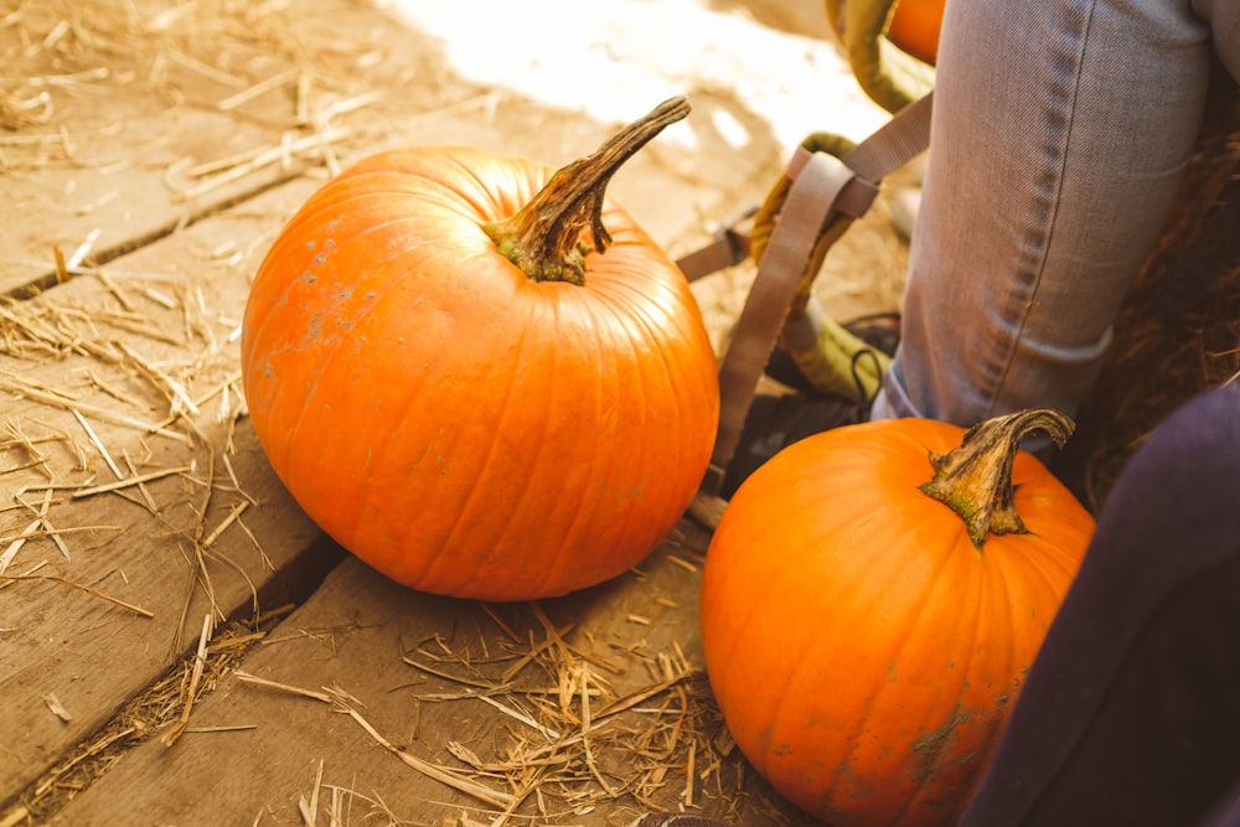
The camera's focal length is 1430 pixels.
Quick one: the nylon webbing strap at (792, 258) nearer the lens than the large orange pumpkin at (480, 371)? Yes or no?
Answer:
no
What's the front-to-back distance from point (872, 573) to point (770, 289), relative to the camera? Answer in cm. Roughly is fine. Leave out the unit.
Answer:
18
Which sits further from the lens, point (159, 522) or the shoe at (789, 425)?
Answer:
shoe at (789, 425)
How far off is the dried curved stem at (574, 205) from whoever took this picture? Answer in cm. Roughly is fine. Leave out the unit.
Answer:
85
